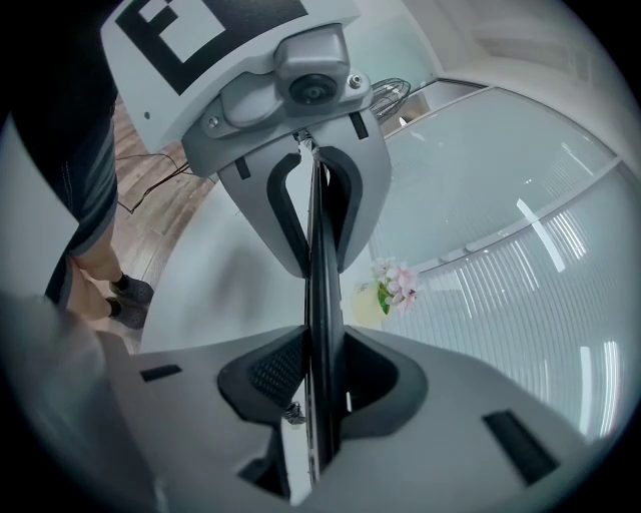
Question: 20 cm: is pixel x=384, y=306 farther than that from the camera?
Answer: yes

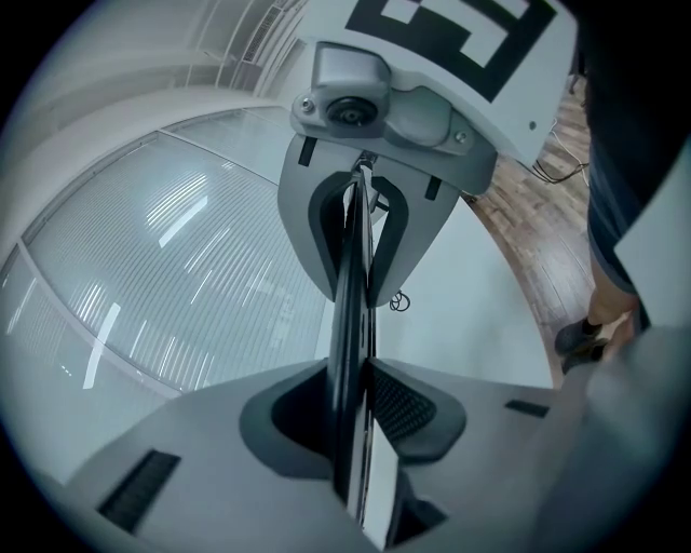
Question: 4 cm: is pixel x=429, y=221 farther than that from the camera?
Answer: yes

